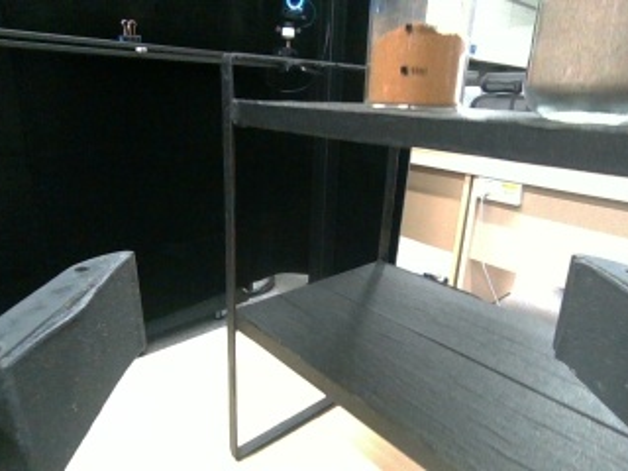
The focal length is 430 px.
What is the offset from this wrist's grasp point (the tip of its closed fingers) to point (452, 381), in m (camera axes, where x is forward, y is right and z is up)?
(0.155, 0.079, -0.085)

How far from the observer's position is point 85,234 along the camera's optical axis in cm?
125.3

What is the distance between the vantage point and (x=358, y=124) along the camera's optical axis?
0.842 ft

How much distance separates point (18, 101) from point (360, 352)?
1.19 meters

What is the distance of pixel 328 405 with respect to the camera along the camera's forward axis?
0.49 metres

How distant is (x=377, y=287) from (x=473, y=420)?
16.4 centimetres

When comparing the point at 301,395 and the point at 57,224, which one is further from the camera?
the point at 57,224

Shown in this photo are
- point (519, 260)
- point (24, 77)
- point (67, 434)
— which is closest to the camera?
point (67, 434)

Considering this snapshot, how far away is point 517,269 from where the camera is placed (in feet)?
5.54

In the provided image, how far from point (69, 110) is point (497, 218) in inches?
60.00

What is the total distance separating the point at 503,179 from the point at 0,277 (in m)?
1.67

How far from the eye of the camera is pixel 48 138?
3.715 ft

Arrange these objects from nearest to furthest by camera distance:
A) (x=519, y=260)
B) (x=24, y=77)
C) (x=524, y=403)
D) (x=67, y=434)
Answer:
(x=67, y=434), (x=524, y=403), (x=24, y=77), (x=519, y=260)

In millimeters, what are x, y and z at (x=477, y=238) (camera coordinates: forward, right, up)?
(1766, 674, -12)

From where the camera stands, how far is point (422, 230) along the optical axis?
1.87 metres

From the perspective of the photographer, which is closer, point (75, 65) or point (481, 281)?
point (75, 65)

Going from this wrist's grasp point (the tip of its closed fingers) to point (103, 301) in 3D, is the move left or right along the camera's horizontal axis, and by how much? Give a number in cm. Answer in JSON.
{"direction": "left", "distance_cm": 4.6}

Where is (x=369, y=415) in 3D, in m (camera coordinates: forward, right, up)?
(0.245, 0.032, -0.103)

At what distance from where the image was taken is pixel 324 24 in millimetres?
1496

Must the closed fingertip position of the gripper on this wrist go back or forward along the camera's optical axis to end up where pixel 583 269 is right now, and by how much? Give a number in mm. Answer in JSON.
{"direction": "back", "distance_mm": 27}

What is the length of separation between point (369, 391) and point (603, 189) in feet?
4.98

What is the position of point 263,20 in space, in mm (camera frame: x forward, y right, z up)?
(1461, -172, 740)

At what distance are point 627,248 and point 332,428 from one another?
4.628 feet

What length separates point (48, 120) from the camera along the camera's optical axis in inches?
44.17

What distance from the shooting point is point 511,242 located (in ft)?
5.53

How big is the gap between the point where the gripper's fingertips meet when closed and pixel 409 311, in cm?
25.5

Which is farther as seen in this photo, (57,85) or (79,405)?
(57,85)
